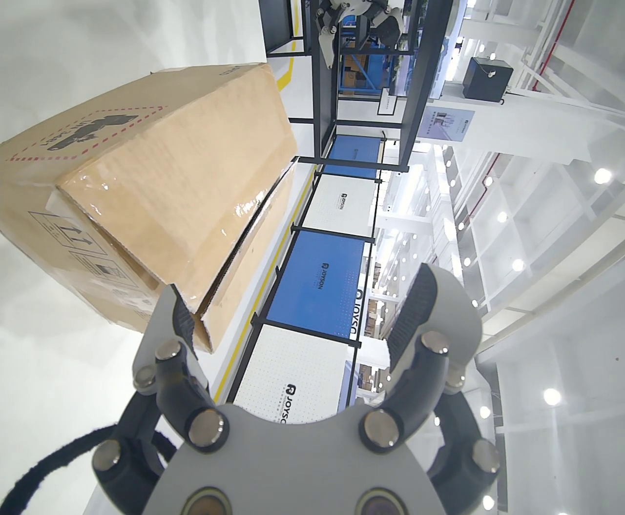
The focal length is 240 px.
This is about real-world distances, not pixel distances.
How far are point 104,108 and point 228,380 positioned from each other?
2468mm

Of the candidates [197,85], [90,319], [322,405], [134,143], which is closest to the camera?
[134,143]

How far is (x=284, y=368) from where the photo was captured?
2310 millimetres

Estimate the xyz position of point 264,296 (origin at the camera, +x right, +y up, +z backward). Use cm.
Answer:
(-40.6, -41.4, -280.8)

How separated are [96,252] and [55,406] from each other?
0.27m

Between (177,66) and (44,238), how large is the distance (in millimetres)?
338

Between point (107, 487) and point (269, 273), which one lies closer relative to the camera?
point (107, 487)

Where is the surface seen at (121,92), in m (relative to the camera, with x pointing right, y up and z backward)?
(-0.195, 0.191, -0.247)

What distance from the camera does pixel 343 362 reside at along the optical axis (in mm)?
2299

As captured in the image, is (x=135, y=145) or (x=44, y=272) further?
(x=44, y=272)

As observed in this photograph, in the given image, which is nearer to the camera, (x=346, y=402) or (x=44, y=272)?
(x=44, y=272)

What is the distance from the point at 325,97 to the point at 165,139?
91.2 centimetres

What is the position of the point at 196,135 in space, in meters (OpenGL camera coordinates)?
(-0.087, 0.108, -0.195)

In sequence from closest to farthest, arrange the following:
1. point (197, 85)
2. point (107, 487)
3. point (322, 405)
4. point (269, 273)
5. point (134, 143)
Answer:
point (107, 487) < point (134, 143) < point (197, 85) < point (322, 405) < point (269, 273)

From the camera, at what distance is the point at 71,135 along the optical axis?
0.17 m

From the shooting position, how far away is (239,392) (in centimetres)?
221.6

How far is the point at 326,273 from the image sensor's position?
9.376 ft

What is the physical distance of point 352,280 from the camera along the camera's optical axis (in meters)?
2.78

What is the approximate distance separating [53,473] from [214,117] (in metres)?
0.47

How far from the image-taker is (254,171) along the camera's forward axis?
28.8cm

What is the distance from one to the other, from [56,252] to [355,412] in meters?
0.25

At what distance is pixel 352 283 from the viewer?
2.76 m

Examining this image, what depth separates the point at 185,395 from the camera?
2.93 inches
